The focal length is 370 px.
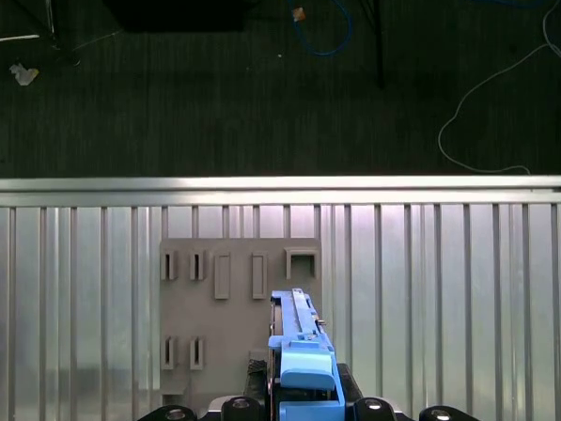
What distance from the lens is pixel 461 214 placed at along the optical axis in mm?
494

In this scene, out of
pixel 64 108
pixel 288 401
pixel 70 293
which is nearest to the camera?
pixel 288 401

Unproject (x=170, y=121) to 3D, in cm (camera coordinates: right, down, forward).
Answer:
(-38.6, -31.1, 130.7)

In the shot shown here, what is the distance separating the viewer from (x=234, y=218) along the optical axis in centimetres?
48.4

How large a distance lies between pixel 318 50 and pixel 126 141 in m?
0.75

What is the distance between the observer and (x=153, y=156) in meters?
1.30

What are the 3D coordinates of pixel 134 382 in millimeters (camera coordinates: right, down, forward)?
(-189, 222, 470)

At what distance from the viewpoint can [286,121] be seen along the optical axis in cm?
132.2

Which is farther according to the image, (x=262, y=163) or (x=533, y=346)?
(x=262, y=163)

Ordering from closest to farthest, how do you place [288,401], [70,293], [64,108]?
[288,401] < [70,293] < [64,108]

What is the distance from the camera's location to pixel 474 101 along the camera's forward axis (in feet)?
4.47

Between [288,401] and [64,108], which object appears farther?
[64,108]

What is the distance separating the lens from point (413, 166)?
133.6 cm

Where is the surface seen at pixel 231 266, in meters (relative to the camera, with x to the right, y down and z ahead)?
(-0.062, 0.071, 0.472)

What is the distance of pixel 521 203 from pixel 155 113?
116.1cm

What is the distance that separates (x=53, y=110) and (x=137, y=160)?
0.35m

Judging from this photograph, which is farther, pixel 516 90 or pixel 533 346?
pixel 516 90

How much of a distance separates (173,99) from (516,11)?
130.1 centimetres

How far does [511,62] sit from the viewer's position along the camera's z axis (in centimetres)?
137.9

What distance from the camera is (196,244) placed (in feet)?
1.55

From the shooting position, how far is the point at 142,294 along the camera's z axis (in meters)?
0.48

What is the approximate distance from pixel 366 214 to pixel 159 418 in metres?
0.42

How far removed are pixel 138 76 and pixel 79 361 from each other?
3.611 ft
